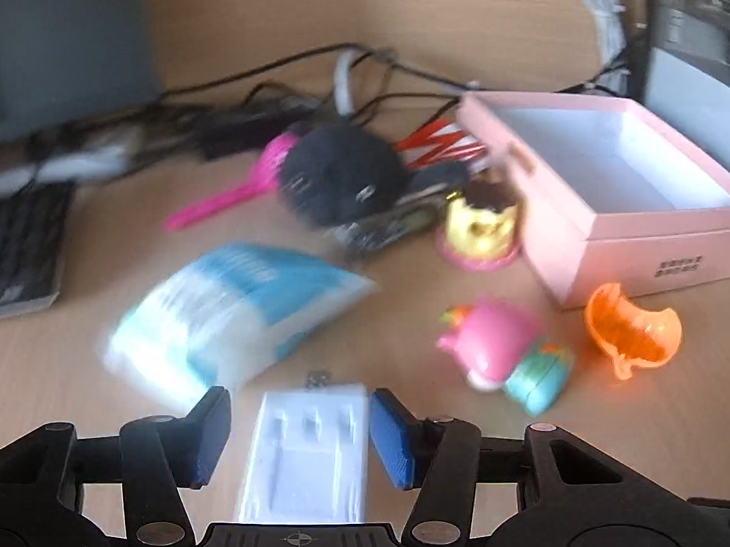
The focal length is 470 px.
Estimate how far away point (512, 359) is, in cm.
19.8
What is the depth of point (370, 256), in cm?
30.4
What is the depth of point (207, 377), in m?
0.209
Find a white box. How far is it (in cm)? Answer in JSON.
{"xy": [305, 460], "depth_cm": 18.2}
